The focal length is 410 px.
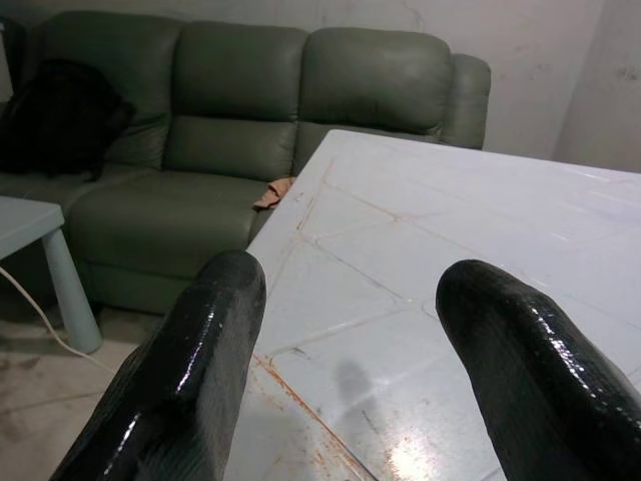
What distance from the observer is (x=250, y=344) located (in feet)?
0.31

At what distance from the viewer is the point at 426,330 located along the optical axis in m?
0.26

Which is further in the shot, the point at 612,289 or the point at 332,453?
the point at 612,289

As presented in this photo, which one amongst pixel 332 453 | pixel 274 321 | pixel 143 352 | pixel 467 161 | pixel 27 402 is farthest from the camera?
pixel 27 402

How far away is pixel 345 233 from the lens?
38.3cm

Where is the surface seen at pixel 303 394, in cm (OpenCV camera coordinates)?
(-1.1, 7.8, 20.4)

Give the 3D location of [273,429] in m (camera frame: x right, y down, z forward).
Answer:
(-0.023, 0.086, 0.184)

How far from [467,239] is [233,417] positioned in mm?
360

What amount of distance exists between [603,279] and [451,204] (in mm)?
181

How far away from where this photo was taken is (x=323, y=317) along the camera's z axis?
263 millimetres

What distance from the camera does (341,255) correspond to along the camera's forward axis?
1.127 feet

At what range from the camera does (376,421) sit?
0.636 feet

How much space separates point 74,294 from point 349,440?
1179 mm

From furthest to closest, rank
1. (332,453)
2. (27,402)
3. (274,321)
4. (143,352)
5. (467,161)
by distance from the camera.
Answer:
(27,402) > (467,161) > (274,321) > (332,453) > (143,352)

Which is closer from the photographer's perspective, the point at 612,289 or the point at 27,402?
the point at 612,289

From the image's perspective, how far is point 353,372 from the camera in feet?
0.73

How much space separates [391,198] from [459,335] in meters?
0.40

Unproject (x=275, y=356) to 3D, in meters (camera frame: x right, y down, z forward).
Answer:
(-0.027, 0.066, 0.226)

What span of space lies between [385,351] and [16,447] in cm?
106.2

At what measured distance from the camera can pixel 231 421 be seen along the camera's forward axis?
0.08 m

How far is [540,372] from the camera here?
0.06 metres

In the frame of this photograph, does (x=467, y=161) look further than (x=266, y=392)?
Yes

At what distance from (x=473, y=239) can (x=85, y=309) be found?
1142 millimetres
